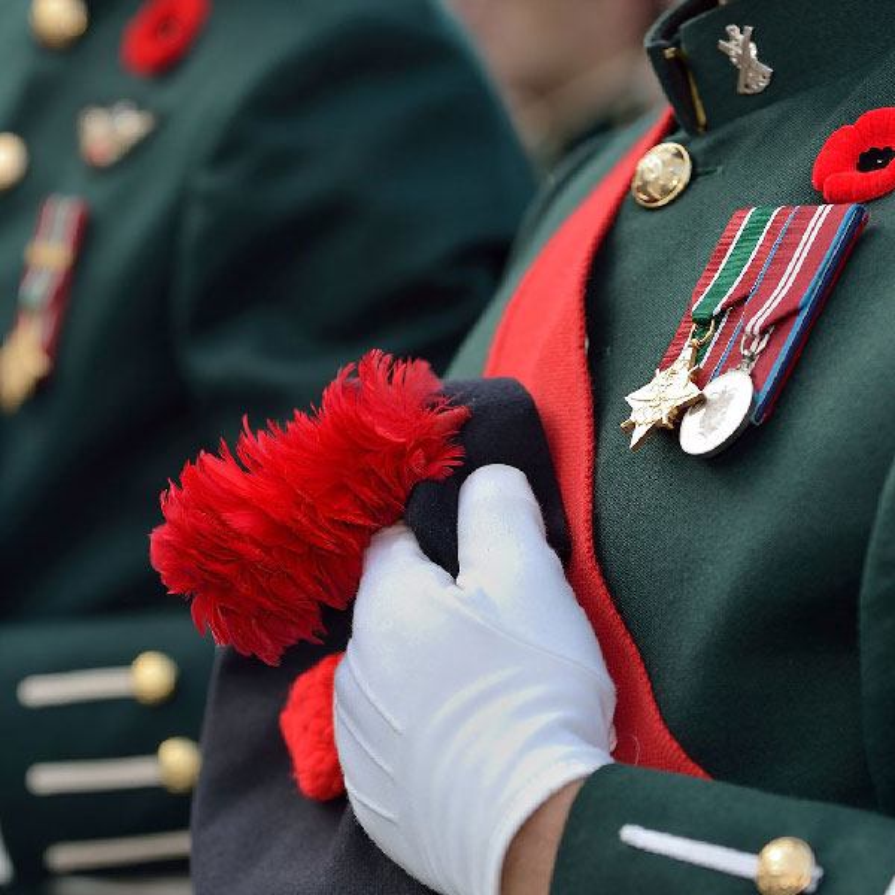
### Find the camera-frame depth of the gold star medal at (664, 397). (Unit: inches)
29.3 inches

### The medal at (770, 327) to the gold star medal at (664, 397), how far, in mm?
48 millimetres

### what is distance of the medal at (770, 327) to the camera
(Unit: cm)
72.2 centimetres

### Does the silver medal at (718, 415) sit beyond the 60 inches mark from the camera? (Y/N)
N

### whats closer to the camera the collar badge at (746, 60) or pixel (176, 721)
the collar badge at (746, 60)

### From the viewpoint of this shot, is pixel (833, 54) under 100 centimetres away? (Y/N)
Y

